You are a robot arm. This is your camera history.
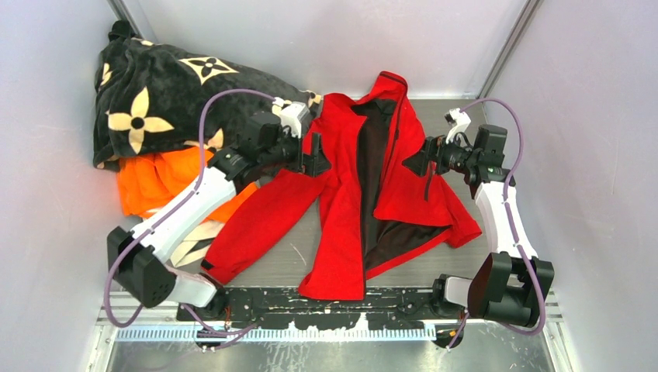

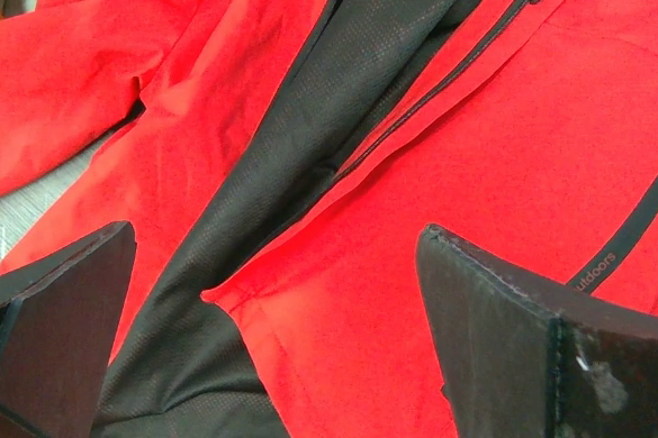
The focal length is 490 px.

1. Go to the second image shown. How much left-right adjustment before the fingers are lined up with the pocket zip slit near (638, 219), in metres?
right 0.191 m
